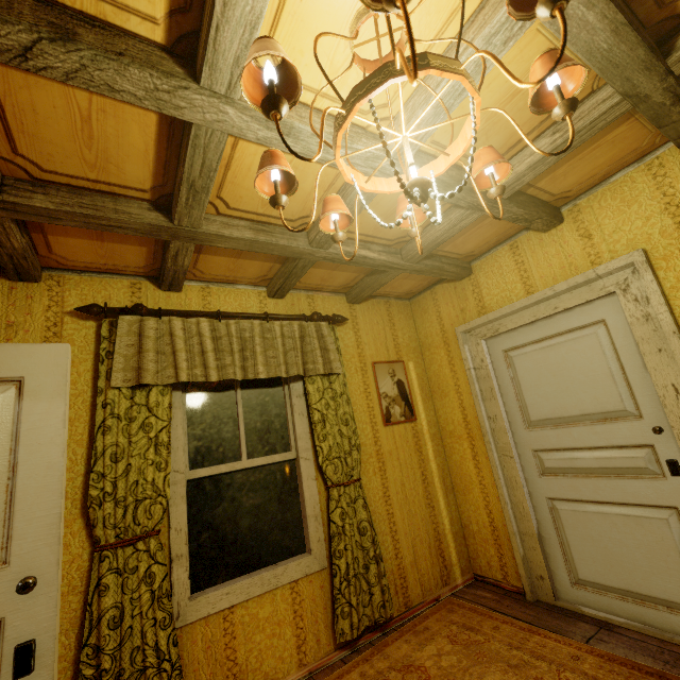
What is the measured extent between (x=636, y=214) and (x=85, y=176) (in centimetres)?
322

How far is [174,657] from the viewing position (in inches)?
76.1

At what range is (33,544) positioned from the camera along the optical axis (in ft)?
4.14

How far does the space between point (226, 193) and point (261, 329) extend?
1132 mm

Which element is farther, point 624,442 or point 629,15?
point 624,442

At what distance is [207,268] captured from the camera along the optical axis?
2623 mm

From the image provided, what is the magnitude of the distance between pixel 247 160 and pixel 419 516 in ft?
10.4

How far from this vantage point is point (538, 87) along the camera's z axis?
1.00m

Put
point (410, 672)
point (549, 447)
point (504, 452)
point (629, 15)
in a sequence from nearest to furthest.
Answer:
1. point (629, 15)
2. point (410, 672)
3. point (549, 447)
4. point (504, 452)

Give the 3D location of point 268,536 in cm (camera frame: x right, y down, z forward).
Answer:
(-54, 147, 255)

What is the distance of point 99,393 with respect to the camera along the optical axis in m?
2.13

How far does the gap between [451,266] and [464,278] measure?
0.31 metres

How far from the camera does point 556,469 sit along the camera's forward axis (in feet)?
8.82

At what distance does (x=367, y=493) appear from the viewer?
296cm

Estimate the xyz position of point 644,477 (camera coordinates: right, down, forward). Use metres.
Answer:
(2.00, 0.90, 2.23)

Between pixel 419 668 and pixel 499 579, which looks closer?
pixel 419 668

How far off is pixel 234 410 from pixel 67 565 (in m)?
1.26

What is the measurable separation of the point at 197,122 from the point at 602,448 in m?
3.14

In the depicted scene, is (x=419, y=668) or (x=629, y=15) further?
(x=419, y=668)

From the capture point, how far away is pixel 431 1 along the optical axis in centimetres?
118

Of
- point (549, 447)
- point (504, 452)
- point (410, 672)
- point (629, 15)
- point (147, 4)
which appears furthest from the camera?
point (504, 452)

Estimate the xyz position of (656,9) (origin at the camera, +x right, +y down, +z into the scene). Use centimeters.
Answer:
(123, -129, 133)

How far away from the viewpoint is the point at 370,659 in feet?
7.77
